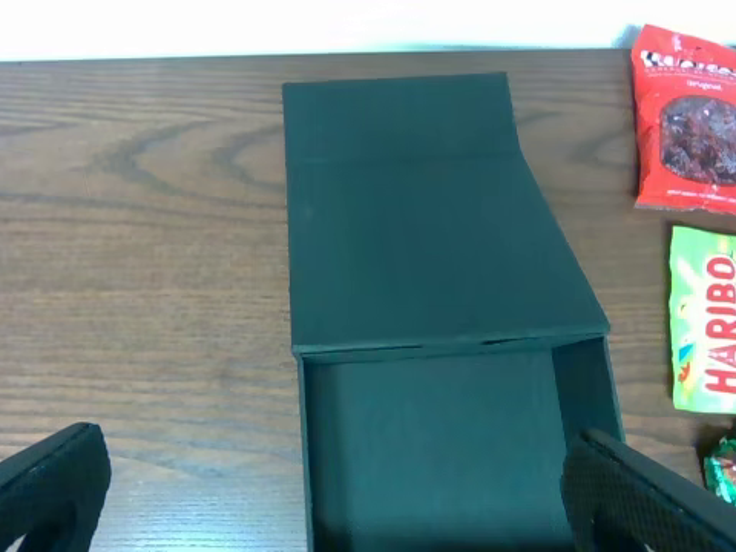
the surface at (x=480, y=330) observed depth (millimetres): 316
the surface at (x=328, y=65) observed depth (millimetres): 445
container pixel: (x=434, y=262)
